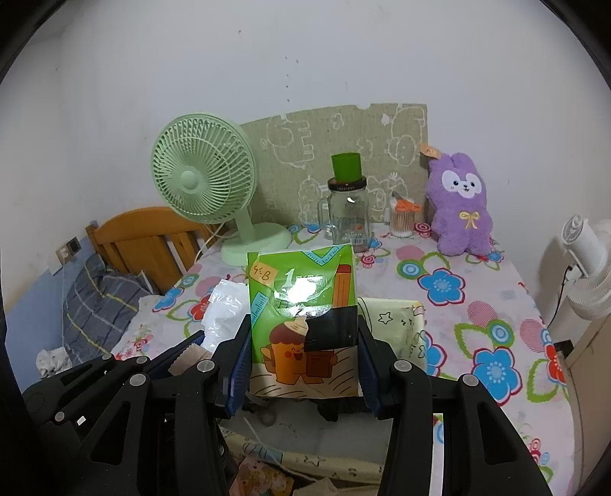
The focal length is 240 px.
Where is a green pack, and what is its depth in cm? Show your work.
Location: (304, 310)
Endpoints: (251, 322), (356, 320)
Apparent span = √((356 − 251)² + (322 − 320)²) = 105 px
Physical span ≈ 4.6 cm
Distance = focal length × physical span / apparent span = 240 × 4.6 / 105 = 10.5 cm
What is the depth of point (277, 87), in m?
0.415
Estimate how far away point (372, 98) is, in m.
0.387
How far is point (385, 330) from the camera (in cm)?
21.2
